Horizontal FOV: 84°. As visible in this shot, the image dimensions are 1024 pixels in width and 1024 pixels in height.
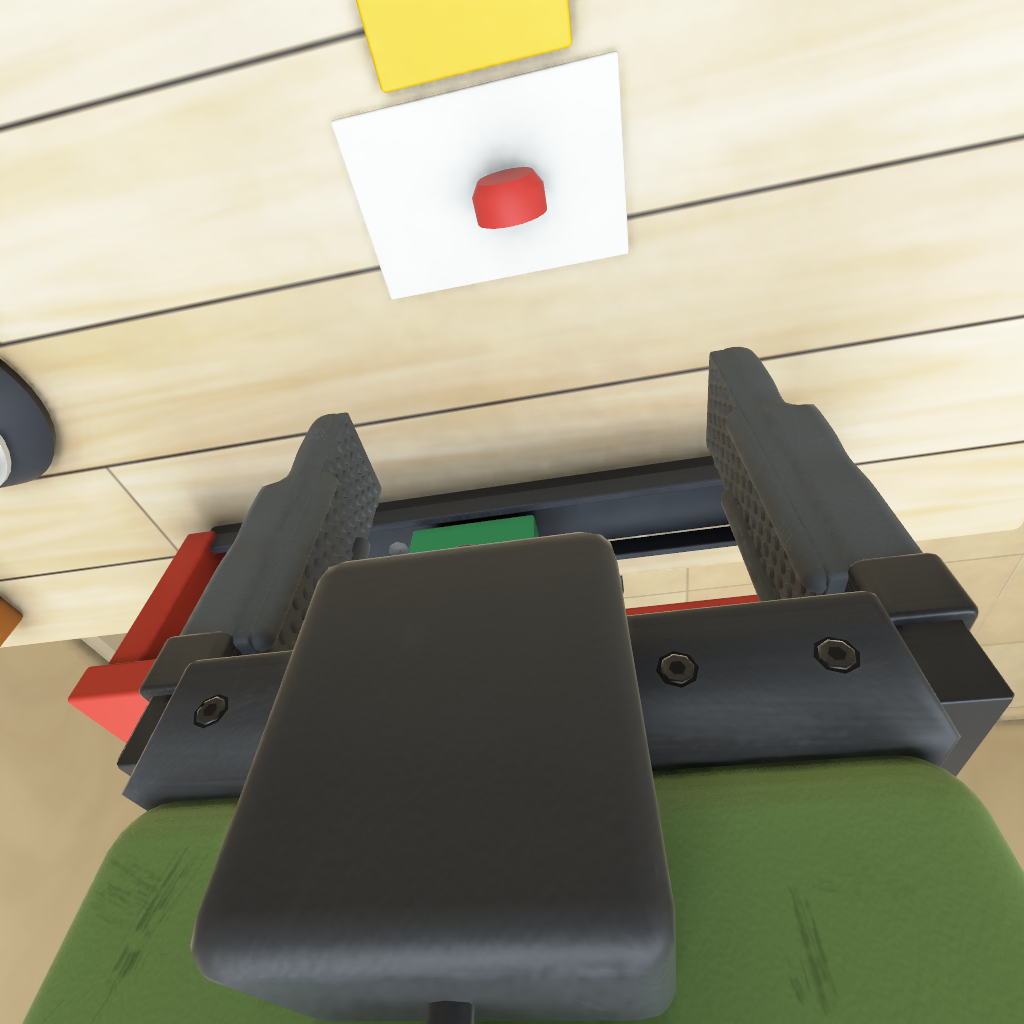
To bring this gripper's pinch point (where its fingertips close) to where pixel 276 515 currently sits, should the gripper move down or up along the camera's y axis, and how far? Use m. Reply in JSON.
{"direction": "down", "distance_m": 0.024}

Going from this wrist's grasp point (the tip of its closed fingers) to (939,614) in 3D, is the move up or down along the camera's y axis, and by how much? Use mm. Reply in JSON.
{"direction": "down", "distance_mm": 37}

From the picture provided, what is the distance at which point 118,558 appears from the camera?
0.497m

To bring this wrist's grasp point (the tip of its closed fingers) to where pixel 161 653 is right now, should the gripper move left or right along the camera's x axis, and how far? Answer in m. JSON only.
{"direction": "left", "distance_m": 0.065}

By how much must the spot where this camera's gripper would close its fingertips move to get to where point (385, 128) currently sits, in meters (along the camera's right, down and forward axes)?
(-0.067, -0.165, 0.121)

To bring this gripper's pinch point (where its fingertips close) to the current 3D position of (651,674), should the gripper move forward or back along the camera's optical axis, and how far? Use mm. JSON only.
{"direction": "back", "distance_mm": 89}

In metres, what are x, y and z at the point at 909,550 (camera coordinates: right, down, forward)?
(0.059, 0.006, 0.085)

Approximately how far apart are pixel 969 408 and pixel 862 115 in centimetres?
21.6

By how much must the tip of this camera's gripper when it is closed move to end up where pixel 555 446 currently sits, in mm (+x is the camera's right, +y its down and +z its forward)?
(27, -24, 253)

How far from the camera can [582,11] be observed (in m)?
0.250

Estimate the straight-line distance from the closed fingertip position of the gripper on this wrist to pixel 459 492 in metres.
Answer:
0.283

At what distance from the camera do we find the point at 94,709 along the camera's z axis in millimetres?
345

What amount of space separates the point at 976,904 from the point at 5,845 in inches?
83.73

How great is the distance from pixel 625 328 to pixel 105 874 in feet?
1.130

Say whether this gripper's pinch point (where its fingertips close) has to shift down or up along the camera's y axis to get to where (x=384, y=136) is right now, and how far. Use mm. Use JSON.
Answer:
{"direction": "up", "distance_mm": 162}

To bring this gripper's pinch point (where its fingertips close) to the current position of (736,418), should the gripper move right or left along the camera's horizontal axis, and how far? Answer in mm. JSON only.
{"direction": "right", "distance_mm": 42}

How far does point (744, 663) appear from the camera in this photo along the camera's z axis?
0.217 ft

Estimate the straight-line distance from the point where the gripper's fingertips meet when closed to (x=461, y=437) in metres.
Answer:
0.254

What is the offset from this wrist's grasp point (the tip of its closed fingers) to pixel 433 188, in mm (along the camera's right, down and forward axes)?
(-46, -145, 139)

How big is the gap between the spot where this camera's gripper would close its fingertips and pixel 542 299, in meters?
0.208
